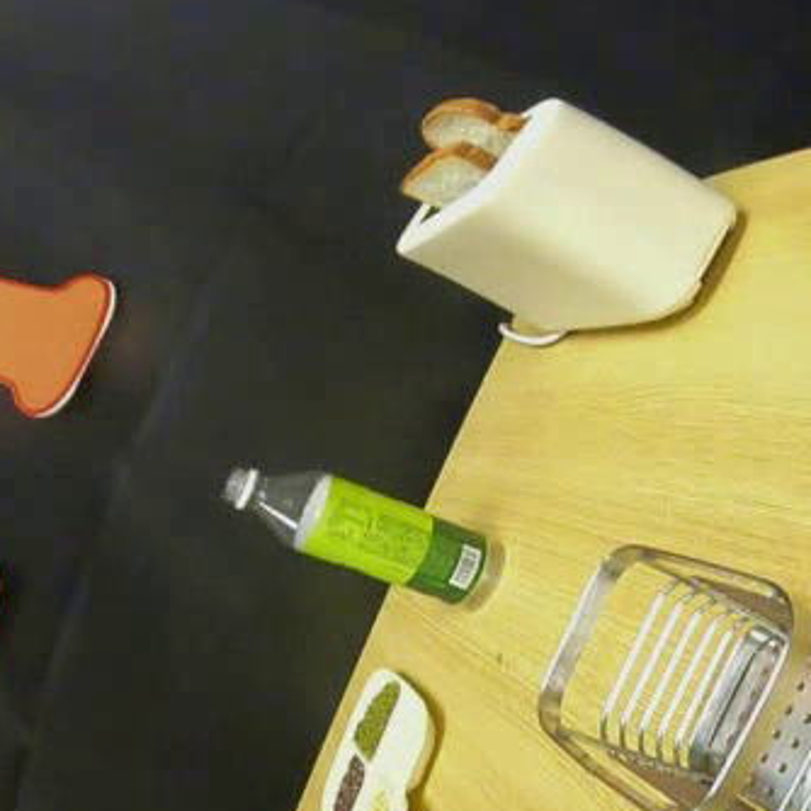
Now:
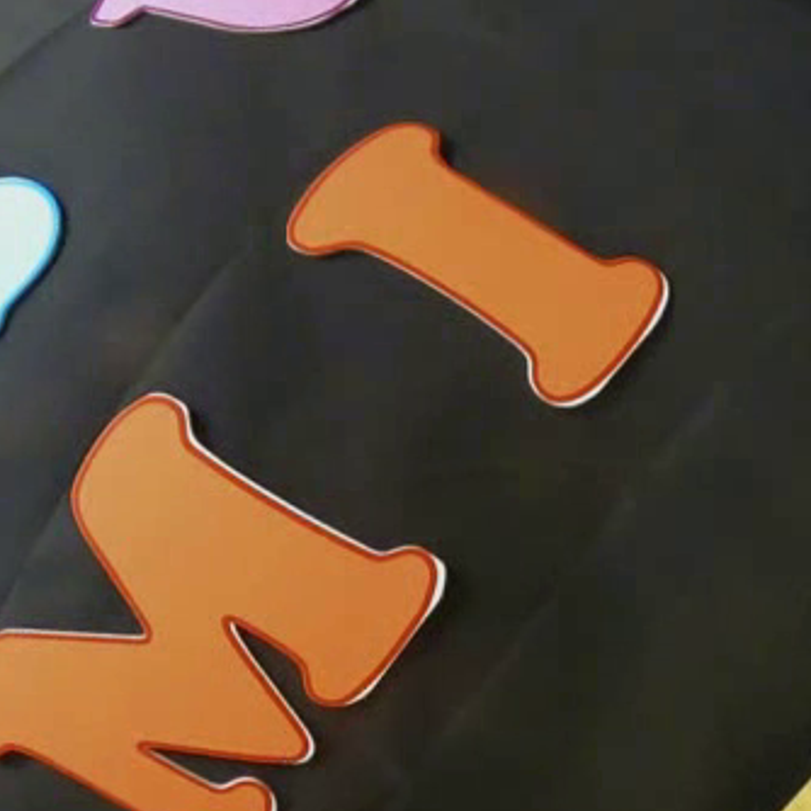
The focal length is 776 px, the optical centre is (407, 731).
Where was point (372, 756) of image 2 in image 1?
[0, 724]
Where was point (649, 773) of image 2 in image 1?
[215, 680]
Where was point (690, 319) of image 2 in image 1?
[139, 310]
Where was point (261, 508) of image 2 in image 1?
out of view
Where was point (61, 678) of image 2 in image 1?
out of view
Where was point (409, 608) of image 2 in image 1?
out of view
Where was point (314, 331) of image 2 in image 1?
out of view
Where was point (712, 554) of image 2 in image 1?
[196, 491]
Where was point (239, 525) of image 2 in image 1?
out of view
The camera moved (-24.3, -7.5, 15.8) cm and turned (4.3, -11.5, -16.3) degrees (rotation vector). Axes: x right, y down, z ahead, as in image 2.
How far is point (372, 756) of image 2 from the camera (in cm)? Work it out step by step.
In image 1: (0, 724)
Lens distortion: too large to triangulate
Depth by eye ≈ 66.2 cm
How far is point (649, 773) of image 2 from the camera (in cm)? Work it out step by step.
In image 1: (215, 680)
Lens distortion: too large to triangulate
Depth by eye ≈ 67.9 cm
